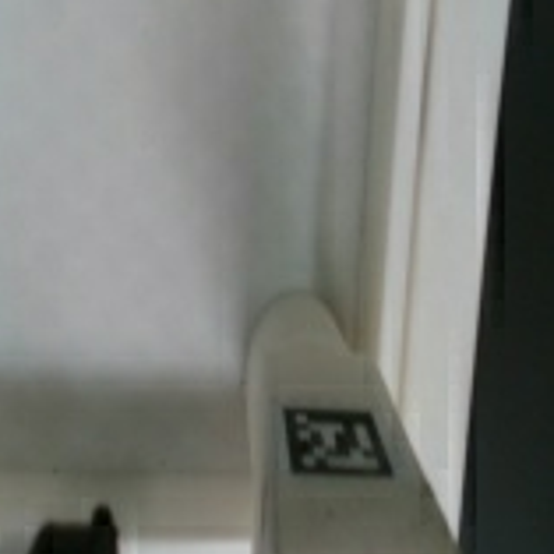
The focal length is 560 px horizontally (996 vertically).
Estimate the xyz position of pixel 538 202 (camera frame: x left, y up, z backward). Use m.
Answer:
(-0.090, 0.014, -0.188)

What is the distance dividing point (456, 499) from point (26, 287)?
0.431 ft

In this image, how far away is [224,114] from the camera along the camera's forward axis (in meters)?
0.169

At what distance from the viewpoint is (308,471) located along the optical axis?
107mm

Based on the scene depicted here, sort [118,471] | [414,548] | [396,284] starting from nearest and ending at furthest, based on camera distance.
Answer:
[414,548]
[396,284]
[118,471]

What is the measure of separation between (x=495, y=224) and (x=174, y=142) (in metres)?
0.107

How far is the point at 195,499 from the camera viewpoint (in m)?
0.172

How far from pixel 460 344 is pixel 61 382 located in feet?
0.389

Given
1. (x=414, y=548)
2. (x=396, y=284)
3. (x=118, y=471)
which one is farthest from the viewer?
(x=118, y=471)

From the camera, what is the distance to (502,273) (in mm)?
189

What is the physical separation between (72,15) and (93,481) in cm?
7.7

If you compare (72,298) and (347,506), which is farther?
(72,298)

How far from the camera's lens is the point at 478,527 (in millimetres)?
200

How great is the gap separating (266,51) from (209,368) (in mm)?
58

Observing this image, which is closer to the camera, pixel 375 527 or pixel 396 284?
pixel 375 527

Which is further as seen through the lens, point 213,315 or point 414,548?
point 213,315

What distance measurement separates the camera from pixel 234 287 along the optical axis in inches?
6.92

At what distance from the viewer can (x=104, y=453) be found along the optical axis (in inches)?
6.97

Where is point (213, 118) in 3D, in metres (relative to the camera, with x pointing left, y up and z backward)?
(0.019, 0.027, -0.168)

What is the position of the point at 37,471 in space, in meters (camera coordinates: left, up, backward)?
(0.072, -0.033, -0.175)

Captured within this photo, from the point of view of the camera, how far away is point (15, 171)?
16.4cm

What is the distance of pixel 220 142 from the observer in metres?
0.170

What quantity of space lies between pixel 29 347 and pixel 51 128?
3.7cm
